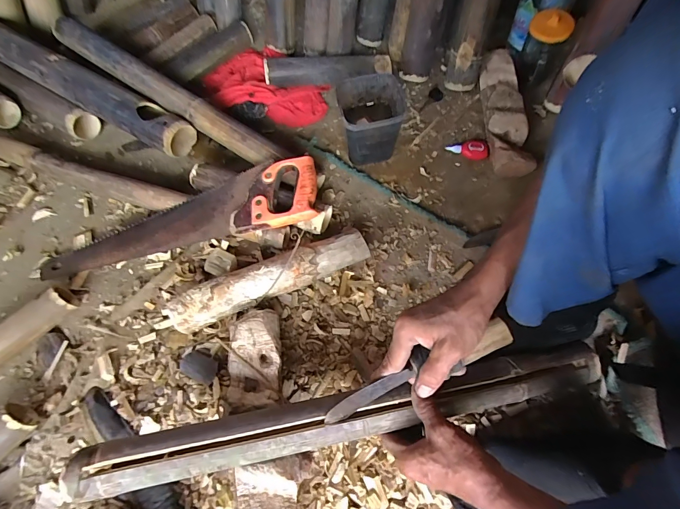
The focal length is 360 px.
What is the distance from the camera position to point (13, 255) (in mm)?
639

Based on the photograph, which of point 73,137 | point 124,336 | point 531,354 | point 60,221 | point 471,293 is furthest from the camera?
point 73,137

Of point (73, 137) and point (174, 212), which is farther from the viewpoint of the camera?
point (73, 137)

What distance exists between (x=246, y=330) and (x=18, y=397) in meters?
0.367

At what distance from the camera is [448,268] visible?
0.601 m

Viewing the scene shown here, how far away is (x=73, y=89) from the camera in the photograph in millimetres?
685

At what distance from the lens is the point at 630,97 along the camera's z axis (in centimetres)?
17.9

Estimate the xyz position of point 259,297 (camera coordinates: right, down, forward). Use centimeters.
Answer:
(-12.3, 6.6, 54.5)

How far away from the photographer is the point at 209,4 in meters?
0.850

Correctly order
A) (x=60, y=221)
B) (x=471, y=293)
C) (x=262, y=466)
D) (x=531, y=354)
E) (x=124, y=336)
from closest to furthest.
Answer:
(x=471, y=293) → (x=262, y=466) → (x=531, y=354) → (x=124, y=336) → (x=60, y=221)

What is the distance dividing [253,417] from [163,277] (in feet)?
0.989

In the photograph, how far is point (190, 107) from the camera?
2.191 feet

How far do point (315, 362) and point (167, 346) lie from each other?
0.235m

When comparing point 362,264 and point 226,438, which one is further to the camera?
point 362,264

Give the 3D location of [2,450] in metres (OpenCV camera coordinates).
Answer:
(-0.455, 0.264, 0.481)

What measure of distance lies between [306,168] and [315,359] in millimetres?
305

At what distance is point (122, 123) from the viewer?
669 millimetres

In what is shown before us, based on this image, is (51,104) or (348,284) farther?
(51,104)

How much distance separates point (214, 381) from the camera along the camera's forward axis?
524mm

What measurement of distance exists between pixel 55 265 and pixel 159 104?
351 mm

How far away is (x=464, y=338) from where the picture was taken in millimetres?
366

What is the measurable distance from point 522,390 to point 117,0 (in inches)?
52.20

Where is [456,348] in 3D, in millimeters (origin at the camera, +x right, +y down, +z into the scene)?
(119, 96, 364)
